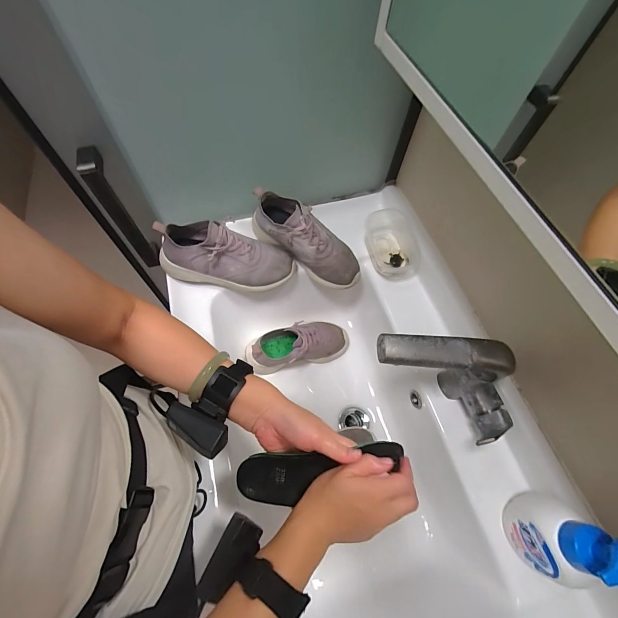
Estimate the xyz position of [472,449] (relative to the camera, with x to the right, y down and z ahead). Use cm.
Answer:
(24.7, 21.3, 47.7)

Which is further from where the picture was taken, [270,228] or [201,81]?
[270,228]

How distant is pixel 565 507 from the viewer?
0.371 m

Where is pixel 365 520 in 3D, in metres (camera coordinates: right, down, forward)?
(0.056, 0.211, 0.314)

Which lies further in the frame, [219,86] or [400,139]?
[400,139]

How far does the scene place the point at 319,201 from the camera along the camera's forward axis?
0.648 m

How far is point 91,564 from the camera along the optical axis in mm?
237

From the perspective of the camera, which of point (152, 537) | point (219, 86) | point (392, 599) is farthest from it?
point (392, 599)

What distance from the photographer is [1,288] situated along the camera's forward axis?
21.4 cm

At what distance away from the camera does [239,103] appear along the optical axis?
0.372 metres

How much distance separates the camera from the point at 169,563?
0.316 meters

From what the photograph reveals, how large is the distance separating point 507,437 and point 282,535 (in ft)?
1.182

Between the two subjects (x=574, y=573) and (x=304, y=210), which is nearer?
(x=574, y=573)

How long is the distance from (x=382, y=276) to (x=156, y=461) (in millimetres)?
474

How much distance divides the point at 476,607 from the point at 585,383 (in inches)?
12.84

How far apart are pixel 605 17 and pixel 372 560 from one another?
96.8 centimetres

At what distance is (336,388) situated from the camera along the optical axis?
65.6 cm

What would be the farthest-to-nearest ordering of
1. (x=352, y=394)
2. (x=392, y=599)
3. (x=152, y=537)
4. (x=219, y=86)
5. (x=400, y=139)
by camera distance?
(x=352, y=394) > (x=400, y=139) > (x=392, y=599) > (x=219, y=86) > (x=152, y=537)

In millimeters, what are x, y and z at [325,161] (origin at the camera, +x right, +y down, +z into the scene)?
(27, -261, 543)

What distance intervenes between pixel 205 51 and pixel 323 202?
1.251 feet

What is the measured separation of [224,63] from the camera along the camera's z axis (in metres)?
0.298

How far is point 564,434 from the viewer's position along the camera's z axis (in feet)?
1.445

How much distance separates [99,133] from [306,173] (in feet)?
1.059
